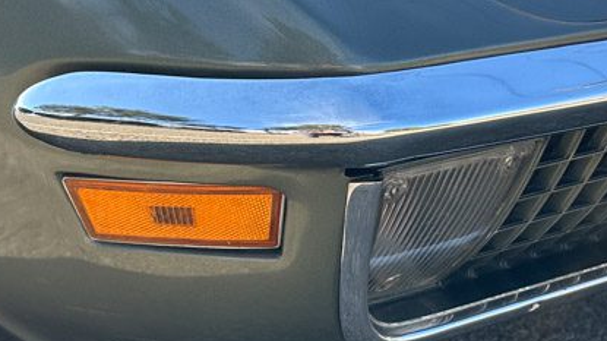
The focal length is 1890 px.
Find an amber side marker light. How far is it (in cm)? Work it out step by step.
Pixel: (177, 214)
Opposite edges: (72, 204), (280, 223)
Size in pixels = sqrt((280 - 72)^2 + (223 - 204)^2) = 209 px
True size: about 16.6 cm
Distance = focal length * true size / size in pixels = 1890 * 16.6 / 209 = 150.1 cm
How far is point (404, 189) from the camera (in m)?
1.516
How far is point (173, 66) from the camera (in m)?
1.465
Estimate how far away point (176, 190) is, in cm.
149.2
